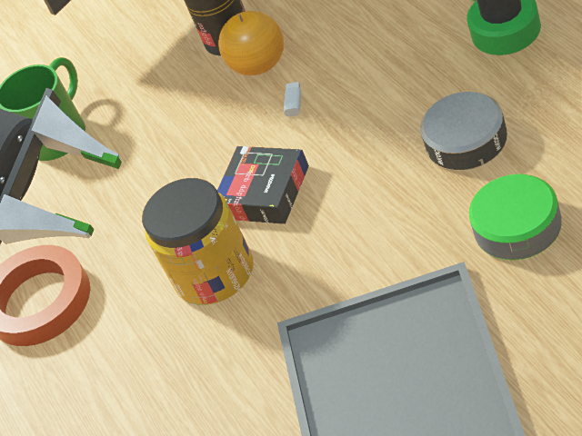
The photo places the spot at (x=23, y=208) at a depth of 106 centimeters.
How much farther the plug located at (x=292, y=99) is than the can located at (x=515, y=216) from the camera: 23 centimeters.
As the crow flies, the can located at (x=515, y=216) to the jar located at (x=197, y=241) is 30 centimeters.
